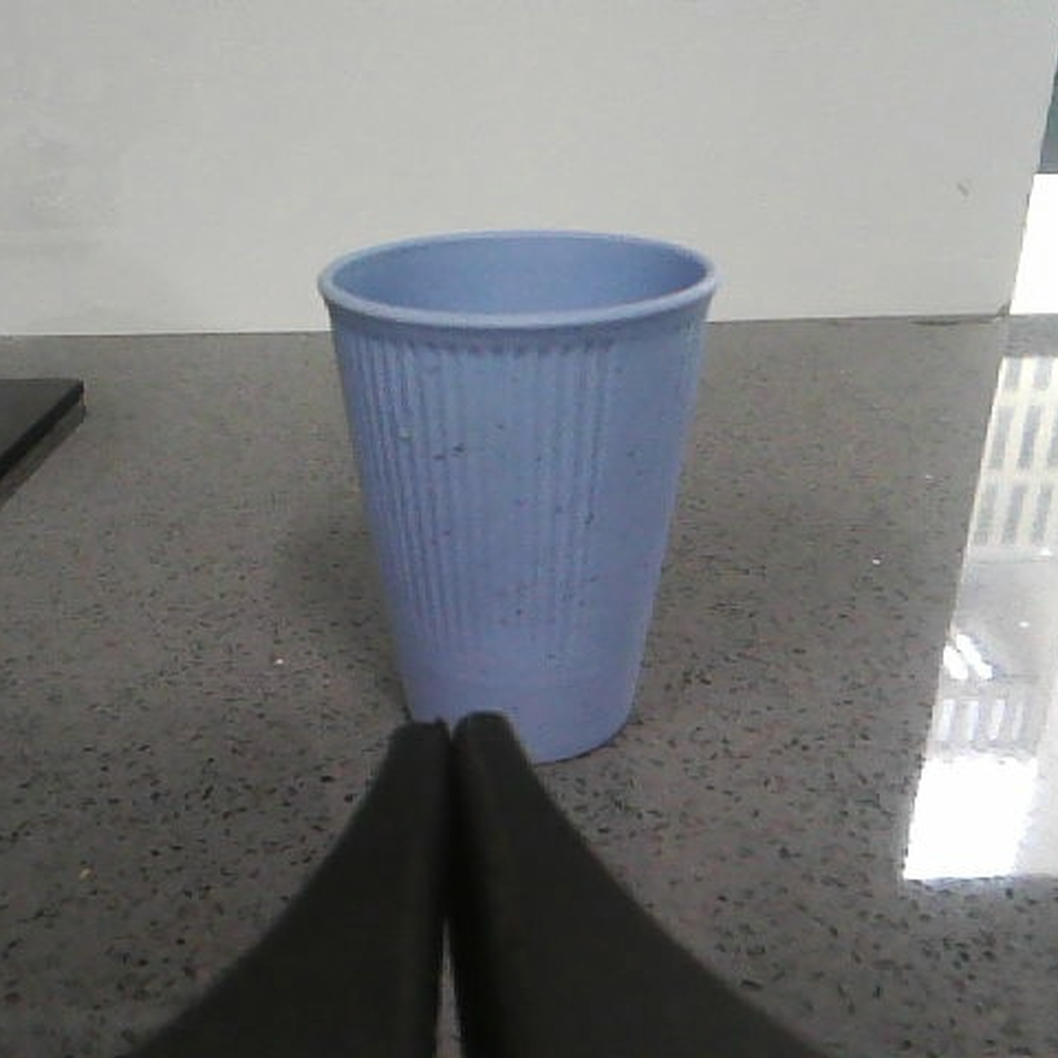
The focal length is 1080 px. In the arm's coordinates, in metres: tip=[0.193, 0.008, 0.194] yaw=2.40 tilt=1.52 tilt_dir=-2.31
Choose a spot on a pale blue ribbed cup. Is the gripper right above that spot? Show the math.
Pale blue ribbed cup: at (516, 486)
Where the gripper would land: below the picture
Offset right in the picture ≈ 0.011 m
Offset up in the picture ≈ 0.092 m
Picture right, in the arm's axes = (cos(yaw), sin(yaw)) = (cos(2.40), sin(2.40)) = (-0.737, 0.675)
Picture up, in the arm's axes = (-sin(yaw), cos(yaw)) = (-0.675, -0.737)
Move = offset right × picture right + offset up × picture up = 0.011 × (-0.737, 0.675) + 0.092 × (-0.675, -0.737) = (-0.070, -0.060) m
Goal = tip + move = (0.193, 0.008) + (-0.070, -0.060) = (0.123, -0.052) m
Distance to move = √((-0.070)² + (-0.060)²) = 0.092 m
Lined up (within 0.02 m)? 0.092 ≥ 0.02, so no
